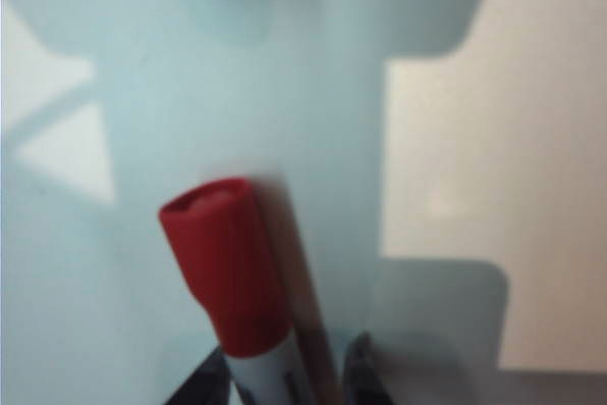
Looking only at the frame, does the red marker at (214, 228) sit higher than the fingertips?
Yes.

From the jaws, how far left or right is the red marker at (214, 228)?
Roughly 1.0 cm to the left for the red marker.

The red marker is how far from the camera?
About 7.3 cm.

